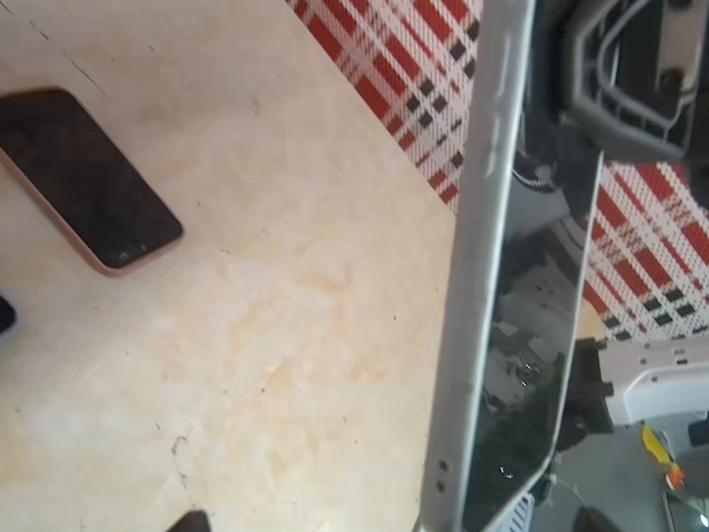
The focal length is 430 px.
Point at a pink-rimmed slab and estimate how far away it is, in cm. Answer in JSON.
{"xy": [77, 179], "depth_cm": 32.4}
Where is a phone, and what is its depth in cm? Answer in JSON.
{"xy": [499, 310], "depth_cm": 8.6}
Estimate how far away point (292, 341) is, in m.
0.40
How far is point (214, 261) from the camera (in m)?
0.38
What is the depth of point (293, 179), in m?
0.48
